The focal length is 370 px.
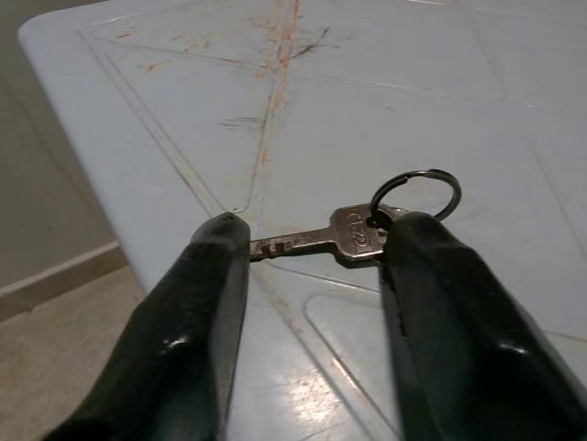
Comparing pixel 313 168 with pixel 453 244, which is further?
pixel 313 168

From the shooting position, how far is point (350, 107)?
0.16m

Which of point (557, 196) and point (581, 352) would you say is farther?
point (557, 196)

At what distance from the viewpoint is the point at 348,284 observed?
10.3 cm

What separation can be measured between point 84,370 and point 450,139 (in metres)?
0.90

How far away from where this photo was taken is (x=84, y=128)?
0.474 feet

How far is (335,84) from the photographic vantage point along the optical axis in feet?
0.56

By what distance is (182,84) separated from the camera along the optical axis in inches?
6.58

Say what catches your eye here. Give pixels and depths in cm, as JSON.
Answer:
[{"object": "key", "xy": [343, 237], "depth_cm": 11.0}]

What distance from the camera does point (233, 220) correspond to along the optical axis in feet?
0.35

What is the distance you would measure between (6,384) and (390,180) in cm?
98.8

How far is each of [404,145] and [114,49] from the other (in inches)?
6.02

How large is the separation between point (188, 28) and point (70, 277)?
84.3 centimetres

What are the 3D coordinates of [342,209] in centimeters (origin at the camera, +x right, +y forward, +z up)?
(1.5, 11.8, 0.2)

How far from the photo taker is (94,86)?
0.537ft

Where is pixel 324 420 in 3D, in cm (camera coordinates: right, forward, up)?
(0.6, 8.0, -4.5)

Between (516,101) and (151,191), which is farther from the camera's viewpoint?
(516,101)

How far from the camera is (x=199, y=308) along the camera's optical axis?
0.222 ft
